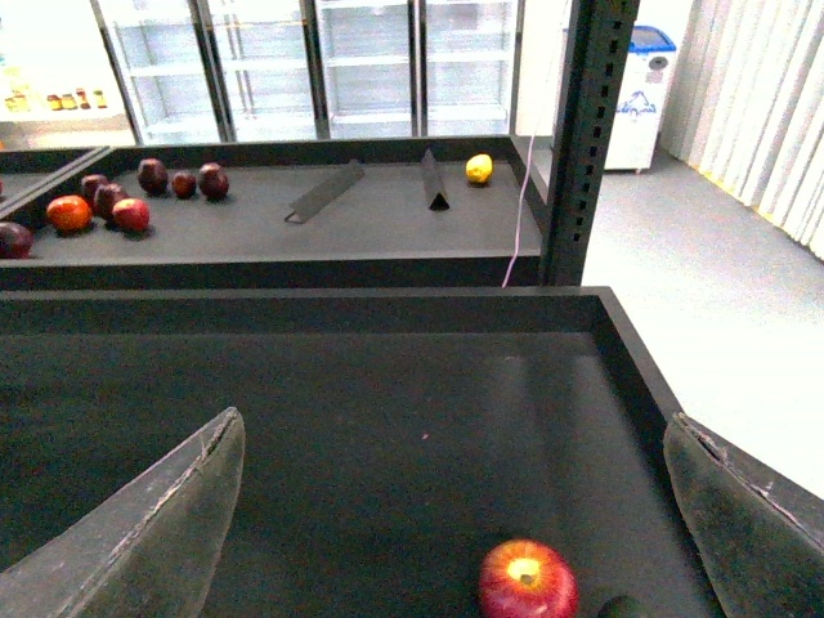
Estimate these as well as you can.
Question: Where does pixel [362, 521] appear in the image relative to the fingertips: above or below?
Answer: Below.

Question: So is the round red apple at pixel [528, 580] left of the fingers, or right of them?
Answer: Right.

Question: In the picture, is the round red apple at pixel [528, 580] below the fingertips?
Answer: Yes.

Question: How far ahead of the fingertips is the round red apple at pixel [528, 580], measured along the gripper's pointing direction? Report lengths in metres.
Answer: 0.177 meters.

